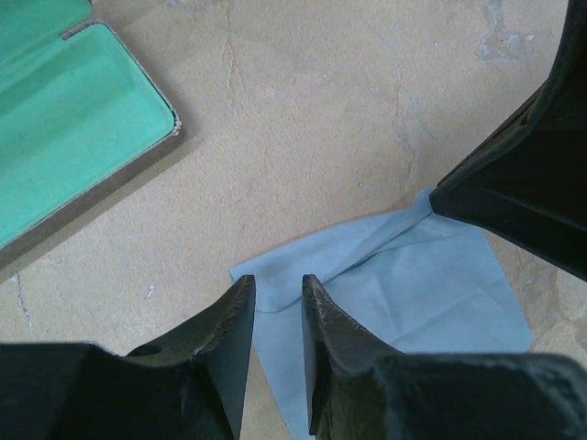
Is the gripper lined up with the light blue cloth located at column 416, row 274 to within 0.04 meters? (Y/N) N
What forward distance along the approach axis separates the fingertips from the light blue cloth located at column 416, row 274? 23 millimeters along the approach axis.
